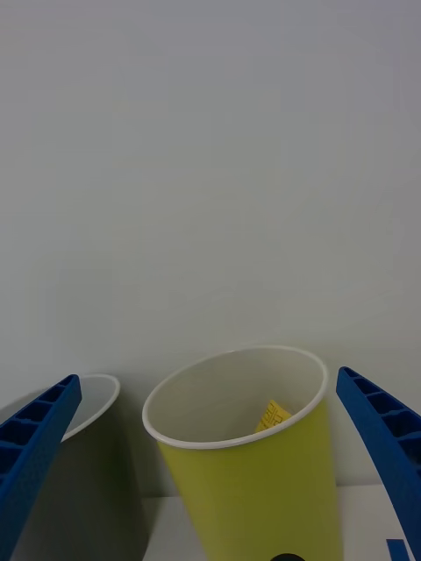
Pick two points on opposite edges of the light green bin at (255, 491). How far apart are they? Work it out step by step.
True size ≈ 16.6 cm
Edge pixels: (167, 464), (331, 451)
Size in pixels = sqrt((331 - 167)^2 + (464 - 451)^2) = 165 px
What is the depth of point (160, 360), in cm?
50.2
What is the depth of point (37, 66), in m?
0.44
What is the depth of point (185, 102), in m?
0.41
